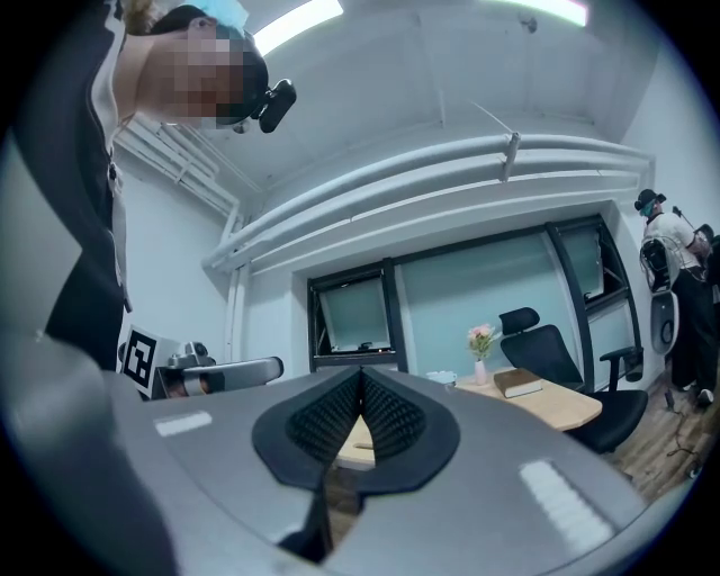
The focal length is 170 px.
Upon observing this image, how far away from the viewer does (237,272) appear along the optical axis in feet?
5.73

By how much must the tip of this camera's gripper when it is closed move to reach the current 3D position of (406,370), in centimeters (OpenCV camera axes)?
(35.8, 64.7, 117.6)

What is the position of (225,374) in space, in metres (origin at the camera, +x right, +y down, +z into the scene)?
(-0.130, 0.084, 0.123)

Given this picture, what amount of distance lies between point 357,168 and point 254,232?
1.24m

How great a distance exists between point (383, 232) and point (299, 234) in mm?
722

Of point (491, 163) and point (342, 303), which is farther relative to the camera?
point (342, 303)

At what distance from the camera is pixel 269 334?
158.3 centimetres

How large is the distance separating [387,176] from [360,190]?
30.6cm

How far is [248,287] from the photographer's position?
1.86 meters

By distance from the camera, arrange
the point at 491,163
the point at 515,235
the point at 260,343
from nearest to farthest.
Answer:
the point at 491,163, the point at 515,235, the point at 260,343

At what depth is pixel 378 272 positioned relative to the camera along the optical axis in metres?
1.63

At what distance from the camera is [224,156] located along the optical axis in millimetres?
1446

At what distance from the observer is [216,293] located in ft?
5.79

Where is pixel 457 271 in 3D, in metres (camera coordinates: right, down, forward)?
(0.858, -0.123, 1.443)

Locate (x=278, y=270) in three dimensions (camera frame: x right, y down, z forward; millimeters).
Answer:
(-951, -163, 1779)

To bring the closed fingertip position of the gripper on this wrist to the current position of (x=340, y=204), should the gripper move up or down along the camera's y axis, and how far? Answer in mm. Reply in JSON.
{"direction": "up", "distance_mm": 665}

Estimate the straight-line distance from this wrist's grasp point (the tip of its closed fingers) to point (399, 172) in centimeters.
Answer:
115.3

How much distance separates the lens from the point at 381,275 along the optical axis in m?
1.62

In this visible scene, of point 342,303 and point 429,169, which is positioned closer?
point 429,169

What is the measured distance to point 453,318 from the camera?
1355 mm

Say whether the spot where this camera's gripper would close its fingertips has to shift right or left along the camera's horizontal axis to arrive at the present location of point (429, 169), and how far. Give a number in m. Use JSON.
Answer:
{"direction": "right", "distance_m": 0.468}

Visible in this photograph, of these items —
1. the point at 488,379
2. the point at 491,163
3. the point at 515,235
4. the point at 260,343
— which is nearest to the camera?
the point at 488,379

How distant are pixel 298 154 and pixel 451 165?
186.9 cm

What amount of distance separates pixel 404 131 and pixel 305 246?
5.762ft

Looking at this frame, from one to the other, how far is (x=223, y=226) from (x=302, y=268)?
61.70 inches

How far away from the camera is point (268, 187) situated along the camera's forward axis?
6.769 feet

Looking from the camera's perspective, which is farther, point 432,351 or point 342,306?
point 342,306
